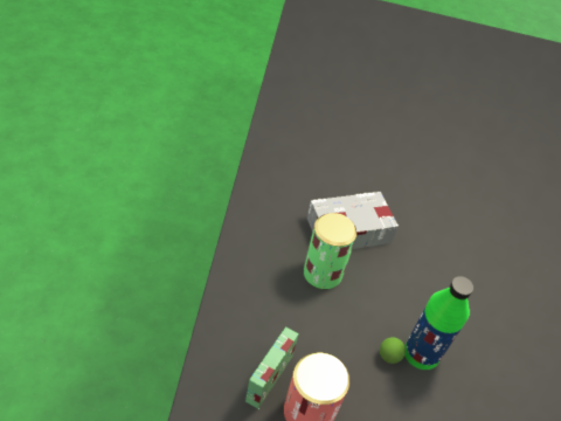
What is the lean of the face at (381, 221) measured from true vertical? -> 89°
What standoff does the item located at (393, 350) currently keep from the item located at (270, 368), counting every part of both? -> 13.3 centimetres
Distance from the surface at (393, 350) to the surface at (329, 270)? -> 16.1 centimetres
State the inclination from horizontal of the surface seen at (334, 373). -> 0°
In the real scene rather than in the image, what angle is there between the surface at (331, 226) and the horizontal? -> 0°
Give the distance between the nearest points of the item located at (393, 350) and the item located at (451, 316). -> 0.7 centimetres
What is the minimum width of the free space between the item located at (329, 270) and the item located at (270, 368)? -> 13.2 centimetres
